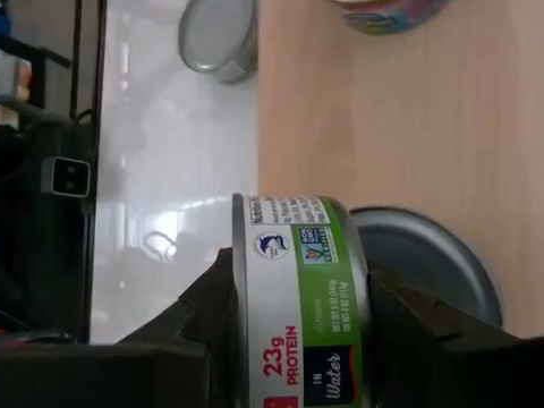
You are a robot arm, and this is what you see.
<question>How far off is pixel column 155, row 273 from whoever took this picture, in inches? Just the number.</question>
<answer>14.7</answer>
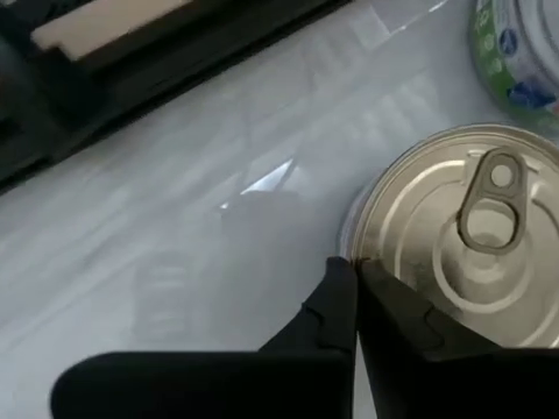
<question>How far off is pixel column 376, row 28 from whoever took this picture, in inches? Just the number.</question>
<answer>5.0</answer>
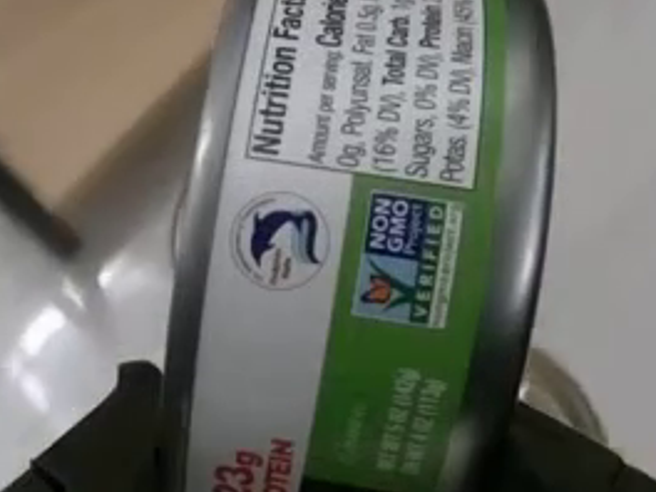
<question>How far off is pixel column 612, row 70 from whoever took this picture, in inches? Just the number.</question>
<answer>13.7</answer>
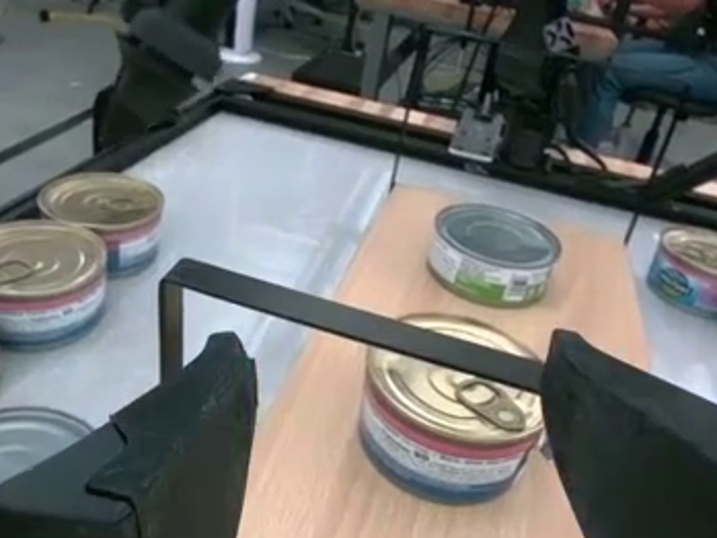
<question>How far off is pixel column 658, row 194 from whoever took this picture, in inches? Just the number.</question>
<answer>30.7</answer>
